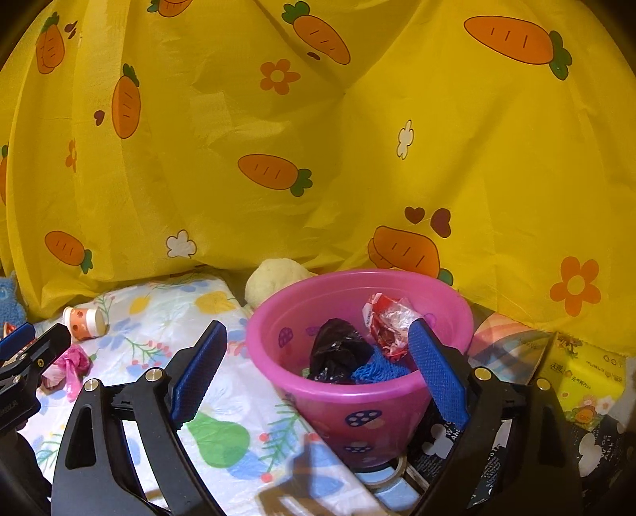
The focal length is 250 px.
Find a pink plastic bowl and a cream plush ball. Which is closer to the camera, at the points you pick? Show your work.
Pink plastic bowl: at (367, 423), depth ≈ 18.2 cm
Cream plush ball: at (274, 274), depth ≈ 46.1 cm
Comparison: 18.2 < 46.1
Closer: pink plastic bowl
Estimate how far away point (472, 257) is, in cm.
33.8
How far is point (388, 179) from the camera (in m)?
0.425
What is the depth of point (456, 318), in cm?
21.6
